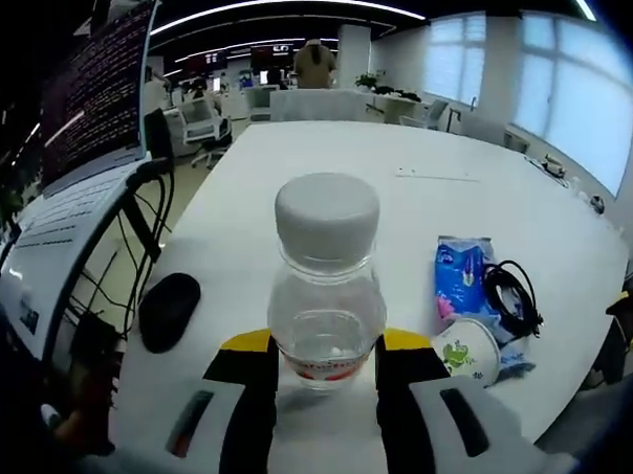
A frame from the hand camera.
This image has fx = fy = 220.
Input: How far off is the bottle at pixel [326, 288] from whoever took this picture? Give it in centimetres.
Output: The camera is 7.3 cm from the bottle at pixel [326, 288].
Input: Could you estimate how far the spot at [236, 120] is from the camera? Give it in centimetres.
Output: 407.5 cm, roughly.
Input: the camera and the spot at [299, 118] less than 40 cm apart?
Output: no
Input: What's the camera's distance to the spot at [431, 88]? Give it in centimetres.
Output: Close to 307.1 cm.
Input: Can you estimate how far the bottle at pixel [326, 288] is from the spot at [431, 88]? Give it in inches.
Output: Somewhere around 182.9 in.
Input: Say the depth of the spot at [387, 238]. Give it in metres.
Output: That's 0.310 m.
